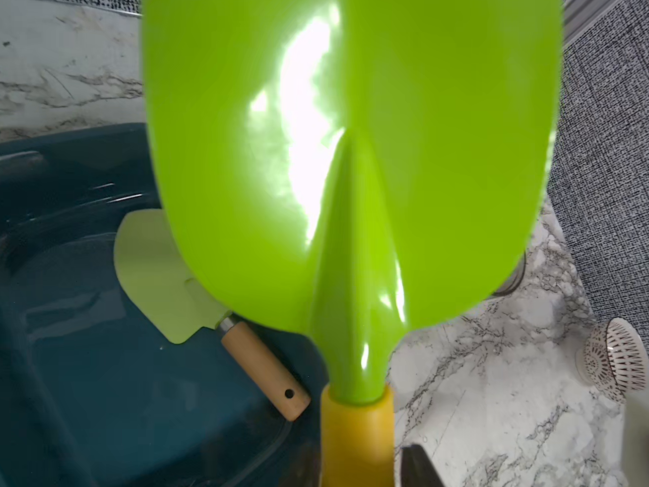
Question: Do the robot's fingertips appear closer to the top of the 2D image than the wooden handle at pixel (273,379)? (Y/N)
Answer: N.

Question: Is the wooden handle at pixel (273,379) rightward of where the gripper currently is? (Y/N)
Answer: N

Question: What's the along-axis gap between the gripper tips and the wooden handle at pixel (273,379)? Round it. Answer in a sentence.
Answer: Projected onto the approach axis, the distance from the fingertips to the wooden handle at pixel (273,379) comes to 5 inches.

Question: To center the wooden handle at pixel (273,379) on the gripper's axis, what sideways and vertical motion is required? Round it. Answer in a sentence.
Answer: In the gripper frame, pointing the fingers straight at the wooden handle at pixel (273,379) calls for a shift of 2 inches to the left and 3 inches down.

